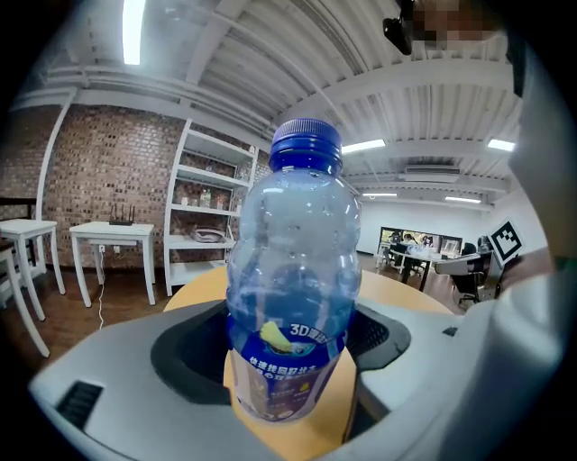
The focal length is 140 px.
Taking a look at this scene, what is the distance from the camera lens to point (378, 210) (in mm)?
4979

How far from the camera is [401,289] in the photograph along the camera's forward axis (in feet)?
1.656

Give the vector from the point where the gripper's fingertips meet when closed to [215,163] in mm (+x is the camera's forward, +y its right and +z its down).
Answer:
(1766, -1130, -1101)

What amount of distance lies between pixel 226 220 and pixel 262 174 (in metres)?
1.121

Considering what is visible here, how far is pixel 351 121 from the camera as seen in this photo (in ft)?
6.056

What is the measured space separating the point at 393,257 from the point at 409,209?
1.956m

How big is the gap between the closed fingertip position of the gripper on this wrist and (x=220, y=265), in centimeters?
219.2

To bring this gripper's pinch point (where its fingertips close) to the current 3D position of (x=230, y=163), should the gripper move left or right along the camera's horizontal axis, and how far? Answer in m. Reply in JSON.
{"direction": "left", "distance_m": 0.924}

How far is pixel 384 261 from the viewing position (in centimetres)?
424.6

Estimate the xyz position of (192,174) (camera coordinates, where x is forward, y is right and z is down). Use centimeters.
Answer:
(128.0, -105.7, -62.3)

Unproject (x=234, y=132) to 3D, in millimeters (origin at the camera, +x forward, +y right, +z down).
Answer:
(1966, -902, -1672)

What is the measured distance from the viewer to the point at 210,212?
139.1cm

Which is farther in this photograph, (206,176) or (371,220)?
(371,220)

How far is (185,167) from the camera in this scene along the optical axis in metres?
1.113

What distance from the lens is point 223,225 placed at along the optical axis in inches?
82.70

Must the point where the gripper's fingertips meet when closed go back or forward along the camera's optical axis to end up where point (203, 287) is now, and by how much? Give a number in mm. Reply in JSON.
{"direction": "forward", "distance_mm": 280}

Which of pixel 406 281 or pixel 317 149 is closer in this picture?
pixel 317 149

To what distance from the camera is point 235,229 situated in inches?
89.25

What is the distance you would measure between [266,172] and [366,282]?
253.2 cm

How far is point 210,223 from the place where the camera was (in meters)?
1.958

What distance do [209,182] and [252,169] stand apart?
690 mm

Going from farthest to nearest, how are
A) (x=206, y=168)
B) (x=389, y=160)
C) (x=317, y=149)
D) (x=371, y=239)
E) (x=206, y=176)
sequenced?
(x=371, y=239), (x=389, y=160), (x=206, y=168), (x=206, y=176), (x=317, y=149)

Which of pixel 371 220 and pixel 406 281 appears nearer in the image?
pixel 406 281

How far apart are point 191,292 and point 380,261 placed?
210.96 inches

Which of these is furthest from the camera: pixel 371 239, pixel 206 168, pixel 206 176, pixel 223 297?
pixel 371 239

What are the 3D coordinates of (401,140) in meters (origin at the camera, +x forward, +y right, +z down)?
(1.900, 2.207, -1.731)

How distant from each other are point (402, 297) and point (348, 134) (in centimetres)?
291.1
